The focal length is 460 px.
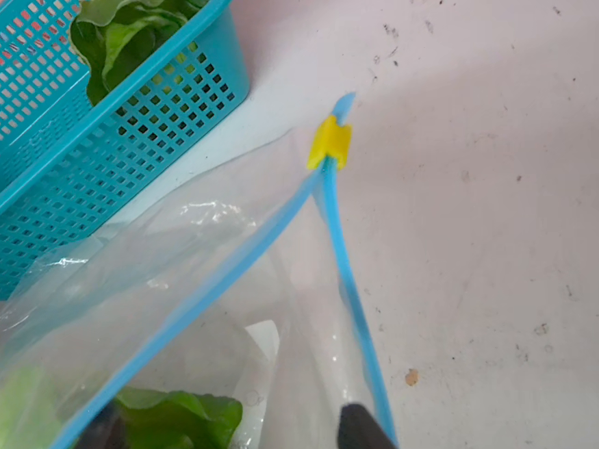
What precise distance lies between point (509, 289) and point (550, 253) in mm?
27

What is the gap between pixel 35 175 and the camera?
278mm

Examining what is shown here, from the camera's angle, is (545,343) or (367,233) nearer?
(545,343)

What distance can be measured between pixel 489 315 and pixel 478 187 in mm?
69

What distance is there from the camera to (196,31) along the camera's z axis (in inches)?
10.49

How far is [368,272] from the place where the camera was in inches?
11.40

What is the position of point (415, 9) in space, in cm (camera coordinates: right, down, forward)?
(8.7, -15.5, 35.4)

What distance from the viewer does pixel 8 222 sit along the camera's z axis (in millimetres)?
305

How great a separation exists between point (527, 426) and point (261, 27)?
336 mm

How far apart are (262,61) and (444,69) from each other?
15.1 centimetres

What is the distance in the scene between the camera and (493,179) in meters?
0.285

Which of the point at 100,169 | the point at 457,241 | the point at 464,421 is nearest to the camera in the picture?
the point at 464,421

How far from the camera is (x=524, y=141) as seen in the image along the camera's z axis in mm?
286

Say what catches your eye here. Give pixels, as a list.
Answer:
- yellow slider (329,142)

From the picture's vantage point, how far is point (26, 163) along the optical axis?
468mm

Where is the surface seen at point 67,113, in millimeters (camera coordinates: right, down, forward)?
(-260, -115, 474)

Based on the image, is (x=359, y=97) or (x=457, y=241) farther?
(x=359, y=97)

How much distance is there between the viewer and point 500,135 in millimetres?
293
